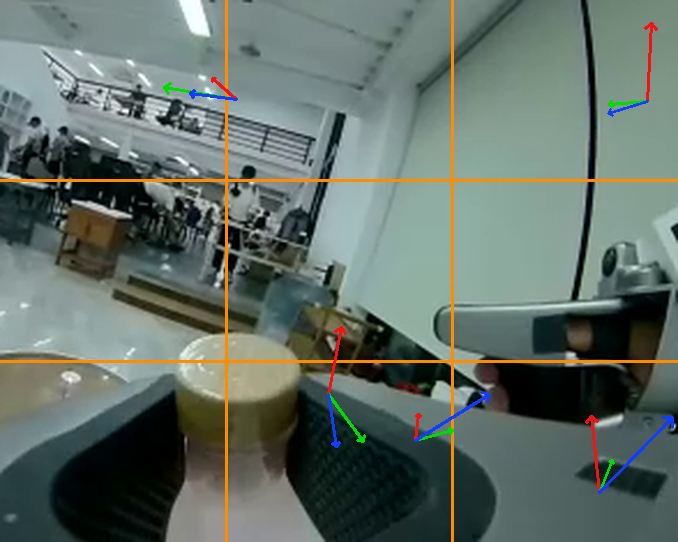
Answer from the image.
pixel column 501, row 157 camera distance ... 1.57 metres
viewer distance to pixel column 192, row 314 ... 3.06 metres
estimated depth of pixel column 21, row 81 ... 3.09 metres
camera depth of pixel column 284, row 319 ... 2.64 metres
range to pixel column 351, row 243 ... 2.84 metres
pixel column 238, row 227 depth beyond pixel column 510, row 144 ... 2.22 metres
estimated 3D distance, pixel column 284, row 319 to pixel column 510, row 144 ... 1.87 metres
